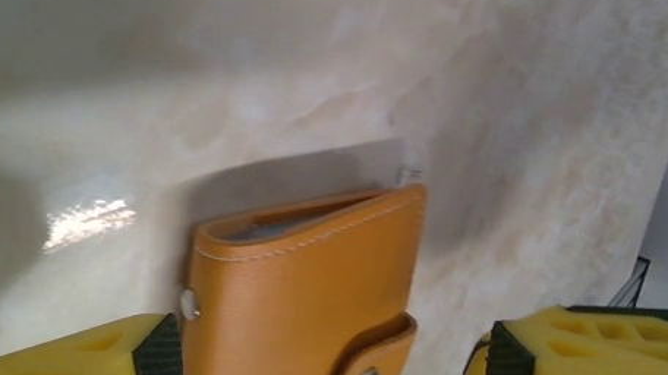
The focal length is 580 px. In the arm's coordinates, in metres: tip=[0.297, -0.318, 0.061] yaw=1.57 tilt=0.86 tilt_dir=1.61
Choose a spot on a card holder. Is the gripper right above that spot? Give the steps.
Card holder: pixel (289, 350)
Spot straight below the gripper: (207, 262)
Gap right in the picture ≈ 0.016 m
Gap up in the picture ≈ -0.031 m
Picture right, in the arm's axes = (cos(yaw), sin(yaw)) = (cos(1.57), sin(1.57)) = (0.001, 1.000)
Picture up, in the arm's axes = (-sin(yaw), cos(yaw)) = (-1.000, 0.001)
Move = gap right · picture right + gap up · picture up = 0.016 · (0.001, 1.000) + (-0.031) · (-1.000, 0.001) = (0.031, 0.016) m
Target = tip + move = (0.297, -0.318) + (0.031, 0.016) = (0.328, -0.302) m
Length of the move = √(0.031² + 0.016²) = 0.035 m
Lined up (within 0.02 m)? 0.035 ≥ 0.02, so no
